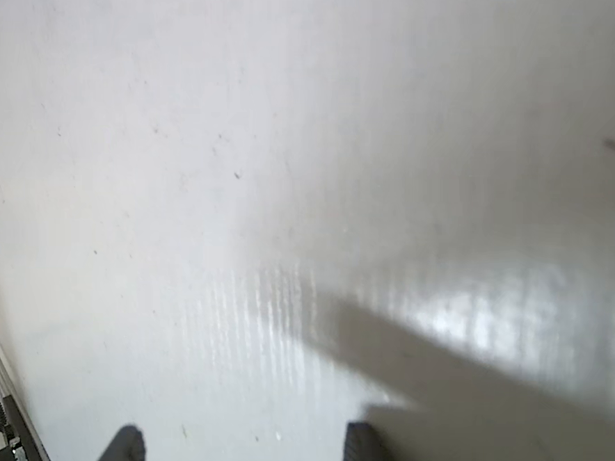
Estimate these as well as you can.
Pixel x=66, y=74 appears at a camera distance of 0.160 m.
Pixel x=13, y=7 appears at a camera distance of 0.195 m.
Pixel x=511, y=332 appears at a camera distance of 0.073 m.
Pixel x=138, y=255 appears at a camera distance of 0.155 m.
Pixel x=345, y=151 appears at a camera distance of 0.081 m.
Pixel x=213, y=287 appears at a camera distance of 0.127 m.
